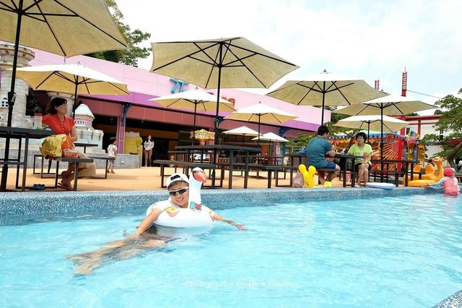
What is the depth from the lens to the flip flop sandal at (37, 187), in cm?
459.8
